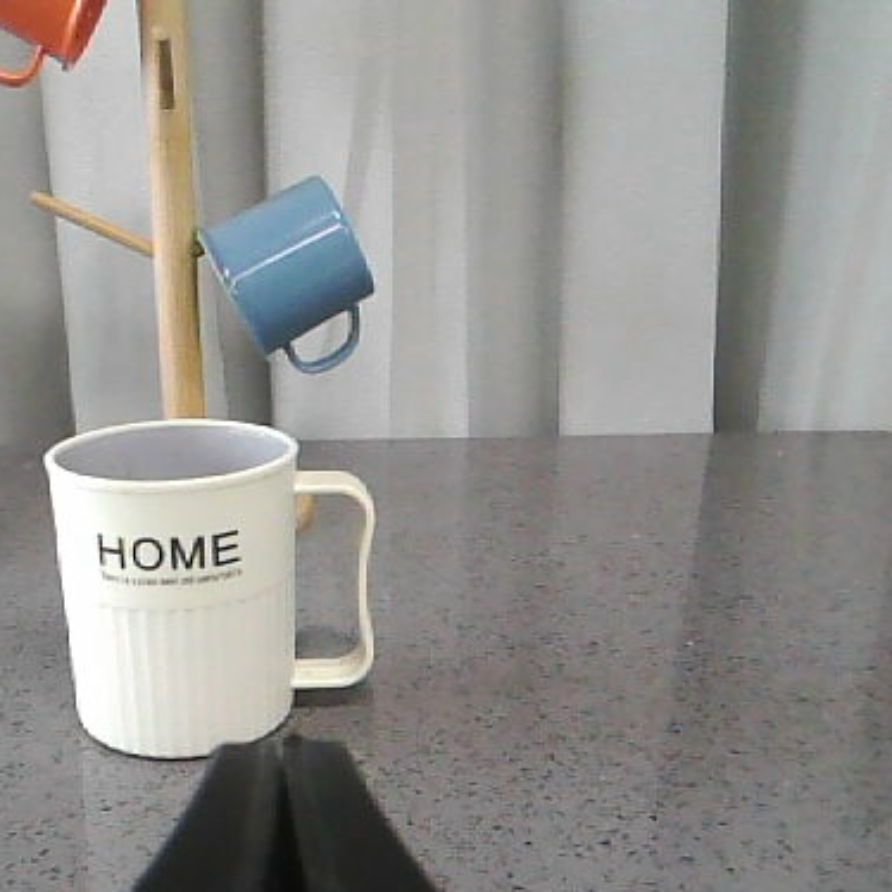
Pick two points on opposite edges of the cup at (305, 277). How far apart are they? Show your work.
Physical span ≈ 6.5 cm
Endpoints: (242, 310), (361, 250)
Span in pixels = √((361 - 242)² + (310 - 250)²) = 133 px
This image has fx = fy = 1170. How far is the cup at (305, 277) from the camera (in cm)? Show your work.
Depth = focal length · physical span / span in pixels = 1170 · 6.5 / 133 = 57.2 cm
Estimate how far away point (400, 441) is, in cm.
74.7
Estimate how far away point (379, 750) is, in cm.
38.9
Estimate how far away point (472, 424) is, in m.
0.759
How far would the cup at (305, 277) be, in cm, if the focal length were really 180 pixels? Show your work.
Depth = focal length · physical span / span in pixels = 180 · 6.5 / 133 = 8.8 cm
